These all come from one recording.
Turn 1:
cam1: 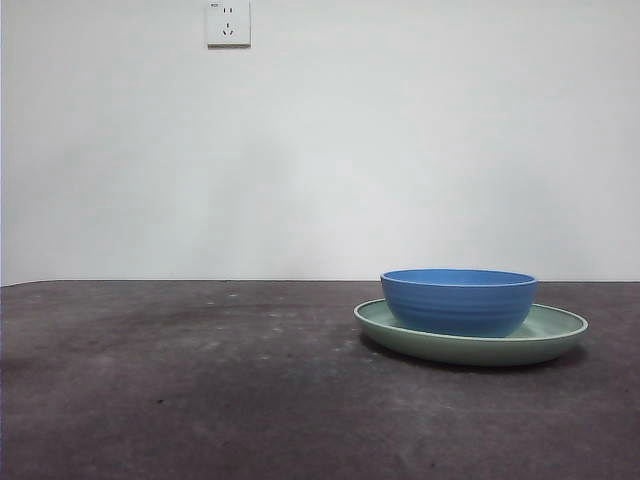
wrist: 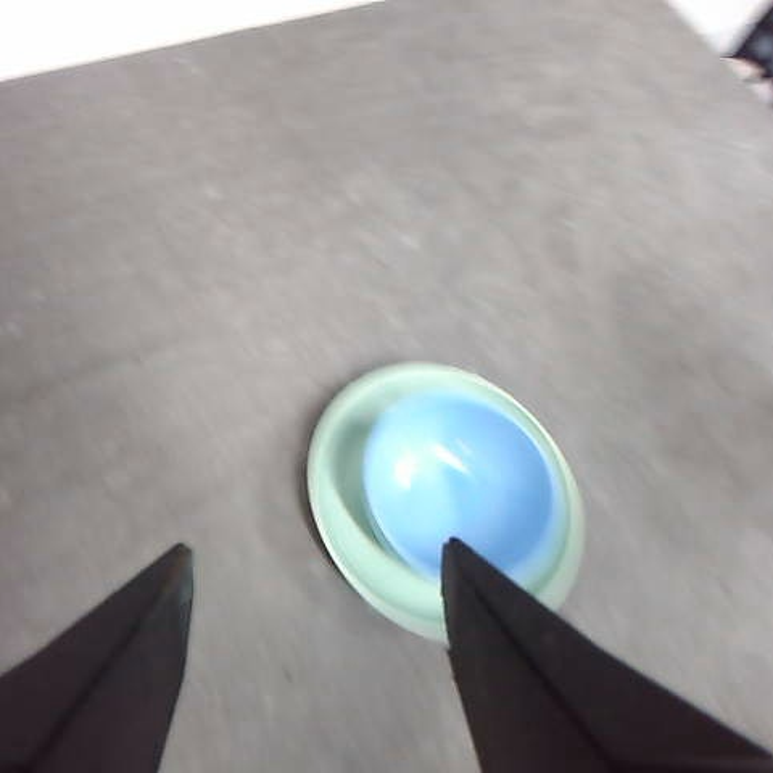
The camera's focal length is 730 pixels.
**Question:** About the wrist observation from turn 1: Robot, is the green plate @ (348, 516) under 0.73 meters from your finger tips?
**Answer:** Yes

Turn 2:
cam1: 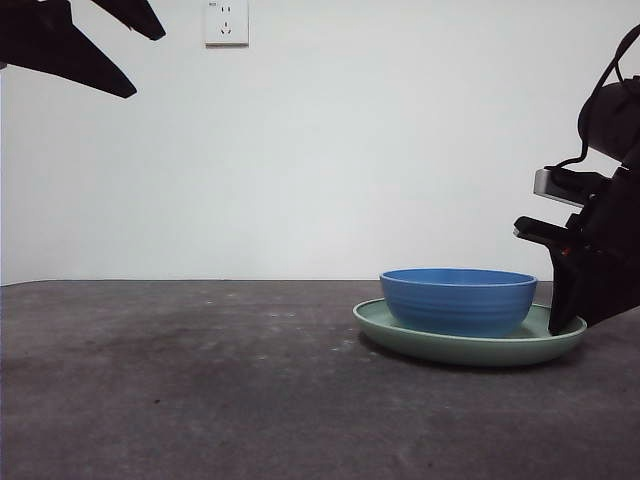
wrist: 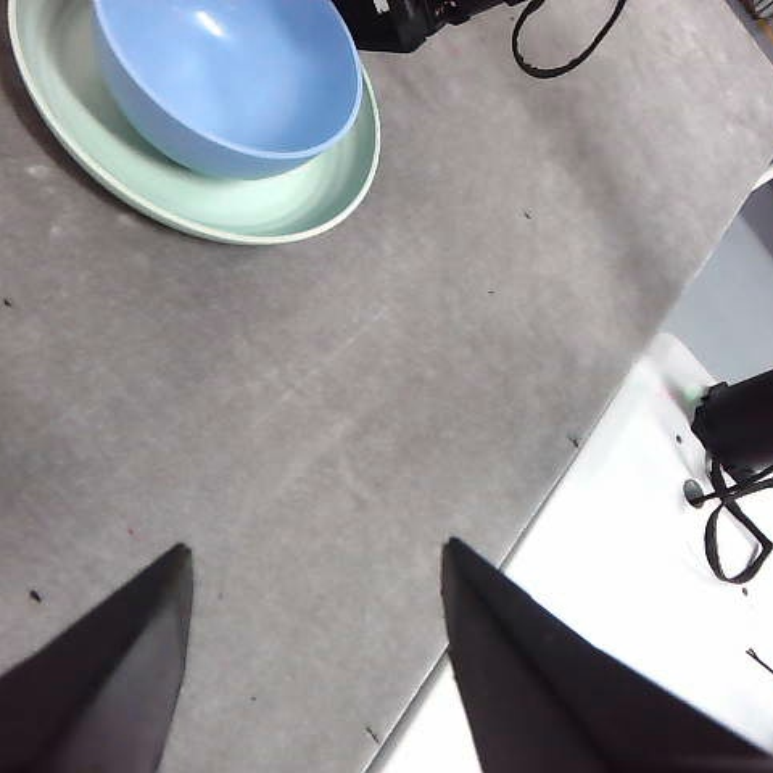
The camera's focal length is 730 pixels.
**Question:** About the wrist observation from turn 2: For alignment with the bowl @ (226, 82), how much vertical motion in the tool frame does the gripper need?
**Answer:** Up 0.087 meters

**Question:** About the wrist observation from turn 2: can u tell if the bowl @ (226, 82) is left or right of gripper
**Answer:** Left

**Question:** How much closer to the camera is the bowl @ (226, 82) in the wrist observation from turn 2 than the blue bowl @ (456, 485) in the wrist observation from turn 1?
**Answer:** 0.131 meters

